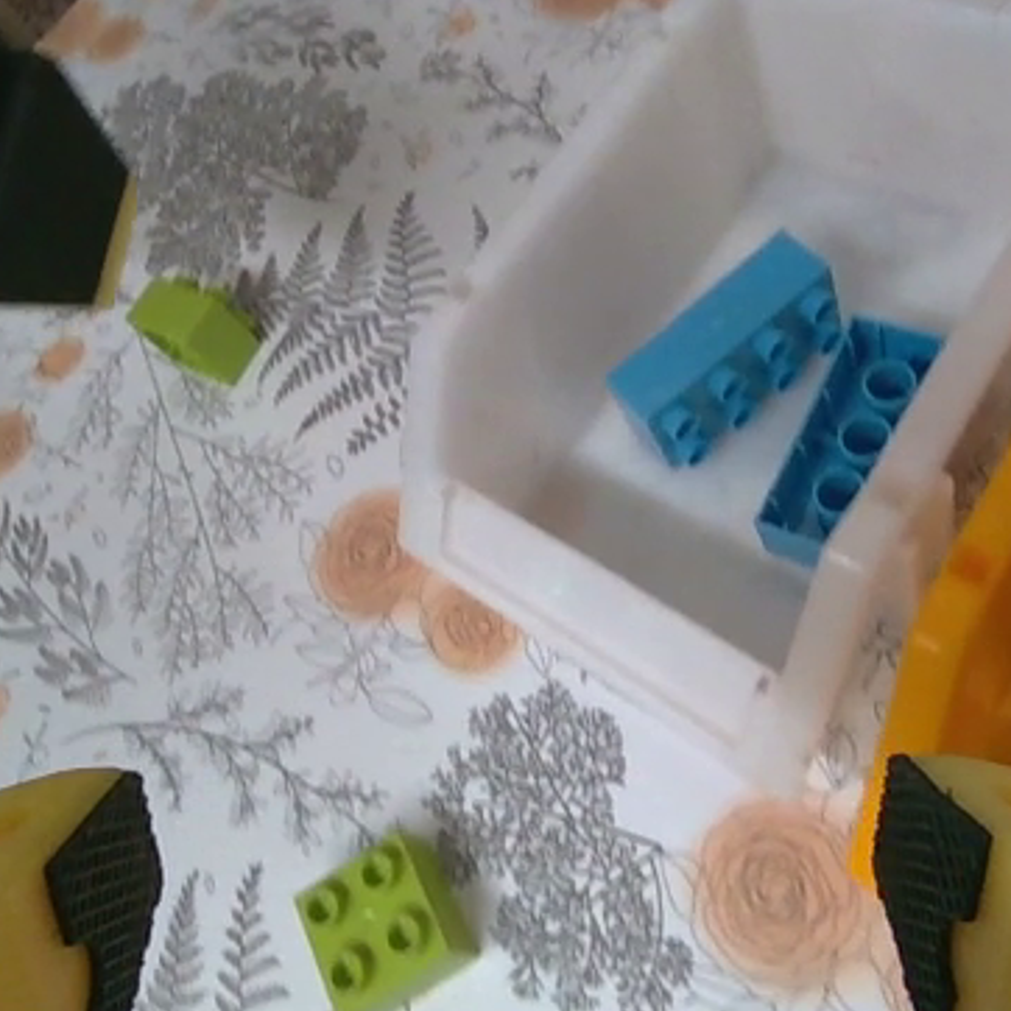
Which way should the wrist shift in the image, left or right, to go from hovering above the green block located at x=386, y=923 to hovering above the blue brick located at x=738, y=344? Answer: right
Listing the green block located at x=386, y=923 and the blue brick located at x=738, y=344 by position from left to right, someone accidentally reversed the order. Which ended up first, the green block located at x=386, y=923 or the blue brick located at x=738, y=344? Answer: the blue brick
